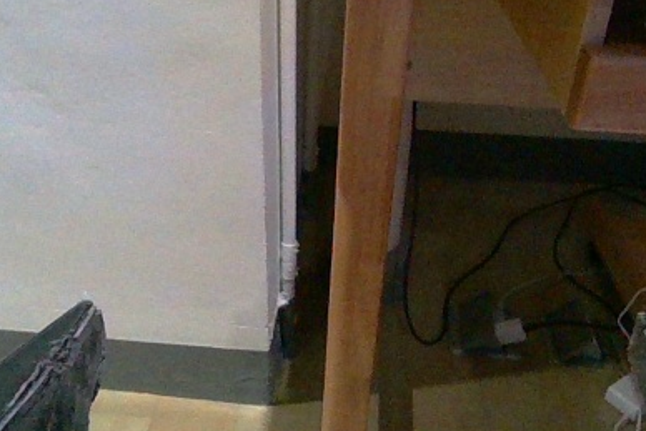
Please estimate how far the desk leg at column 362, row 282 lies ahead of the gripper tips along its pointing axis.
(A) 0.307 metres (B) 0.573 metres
A
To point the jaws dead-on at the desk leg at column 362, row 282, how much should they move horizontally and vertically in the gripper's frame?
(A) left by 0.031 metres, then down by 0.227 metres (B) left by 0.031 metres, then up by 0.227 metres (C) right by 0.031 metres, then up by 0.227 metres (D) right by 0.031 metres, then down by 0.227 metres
D
